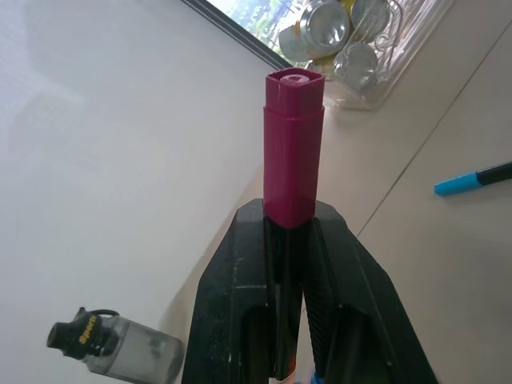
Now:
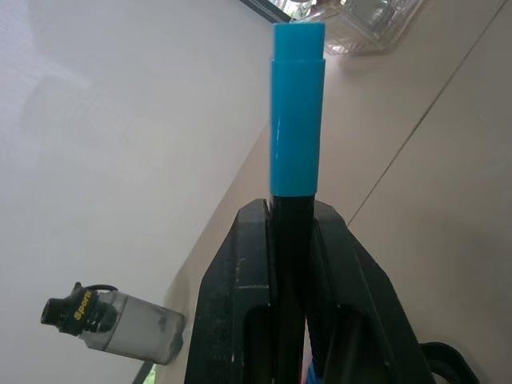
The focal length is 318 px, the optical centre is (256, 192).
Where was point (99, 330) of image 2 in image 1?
[102, 354]
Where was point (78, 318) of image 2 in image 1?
[83, 342]
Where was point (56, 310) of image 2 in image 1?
[62, 333]
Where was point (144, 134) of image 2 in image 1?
[148, 165]
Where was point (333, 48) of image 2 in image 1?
[325, 101]
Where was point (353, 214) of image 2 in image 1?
hidden
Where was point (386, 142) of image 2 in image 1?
[370, 193]
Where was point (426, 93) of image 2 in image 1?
[404, 154]
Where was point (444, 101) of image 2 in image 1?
[417, 164]
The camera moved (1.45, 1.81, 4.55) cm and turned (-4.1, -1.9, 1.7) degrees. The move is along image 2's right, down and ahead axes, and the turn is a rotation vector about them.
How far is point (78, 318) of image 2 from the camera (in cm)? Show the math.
In image 1: (83, 342)
Lens distortion: small
Without the rotation = (83, 342) rotated by (4.1, 1.9, -1.7) degrees = (105, 317)
Shift in x = 105 − 78 = 27 px
Pixels from centre = 105 − 256 = -151 px
Depth = (focal length × move right − pixels from centre × move ahead) ÷ shift = (318 × 1.45 − (-151) × 4.55) ÷ 27 = (461.1 − (-687.05)) ÷ 27 = 1148.15 ÷ 27 = 42.5 cm
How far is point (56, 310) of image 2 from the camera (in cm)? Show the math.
In image 1: (62, 333)
Lens distortion: small
Without the rotation = (62, 333) rotated by (4.1, 1.9, -1.7) degrees = (85, 309)
Shift in x = 85 − 56 = 29 px
Pixels from centre = 85 − 256 = -171 px
Depth = (focal length × move right − pixels from centre × move ahead) ÷ shift = (318 × 1.45 − (-171) × 4.55) ÷ 29 = (461.1 − (-778.05)) ÷ 29 = 1239.15 ÷ 29 = 42.7 cm
